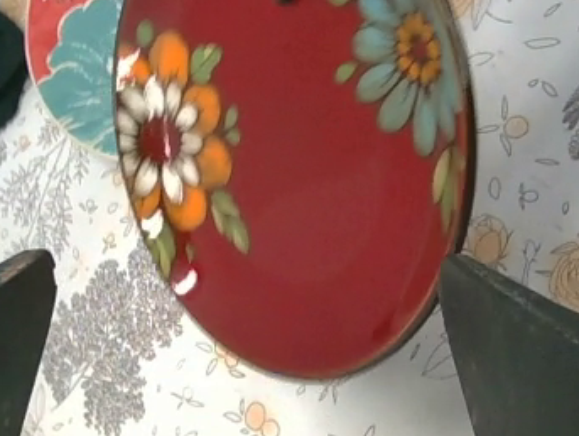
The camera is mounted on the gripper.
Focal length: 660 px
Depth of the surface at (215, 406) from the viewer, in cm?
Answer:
32.4 cm
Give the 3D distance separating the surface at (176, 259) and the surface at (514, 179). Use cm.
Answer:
13.5 cm
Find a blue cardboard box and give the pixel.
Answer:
I don't see any blue cardboard box in this image.
